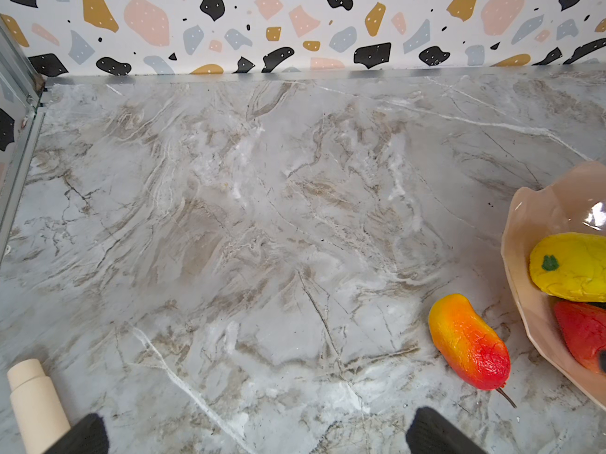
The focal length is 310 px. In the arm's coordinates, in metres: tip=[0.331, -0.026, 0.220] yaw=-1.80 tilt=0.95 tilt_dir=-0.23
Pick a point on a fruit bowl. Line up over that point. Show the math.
Fruit bowl: pixel (584, 204)
Where the gripper would land: (253, 429)
Gap right in the picture ≈ 0.354 m
Gap up in the picture ≈ 0.196 m
Picture right, in the arm's axes = (cos(yaw), sin(yaw)) = (cos(-1.80), sin(-1.80)) = (-0.227, -0.974)
Picture up, in the arm's axes = (-sin(yaw), cos(yaw)) = (0.974, -0.227)
Move = gap right × picture right + gap up × picture up = 0.354 × (-0.227, -0.974) + 0.196 × (0.974, -0.227) = (0.111, -0.389) m
Goal = tip + move = (0.331, -0.026) + (0.111, -0.389) = (0.442, -0.415) m
Distance to move = √(0.111² + (-0.389)²) = 0.405 m
Already lined up (within 0.02 m)? 0.405 ≥ 0.02, so no
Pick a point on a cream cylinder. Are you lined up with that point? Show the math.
Cream cylinder: pixel (41, 419)
Where the gripper would land: (253, 429)
Gap right in the picture ≈ -0.175 m
Gap up in the picture ≈ 0.009 m
Picture right, in the arm's axes = (cos(yaw), sin(yaw)) = (cos(-1.80), sin(-1.80)) = (-0.227, -0.974)
Picture up, in the arm's axes = (-sin(yaw), cos(yaw)) = (0.974, -0.227)
Move = gap right × picture right + gap up × picture up = -0.175 × (-0.227, -0.974) + 0.009 × (0.974, -0.227) = (0.048, 0.168) m
Goal = tip + move = (0.331, -0.026) + (0.048, 0.168) = (0.379, 0.142) m
Distance to move = √(0.048² + 0.168²) = 0.175 m
Lined up (within 0.02 m)? 0.175 ≥ 0.02, so no
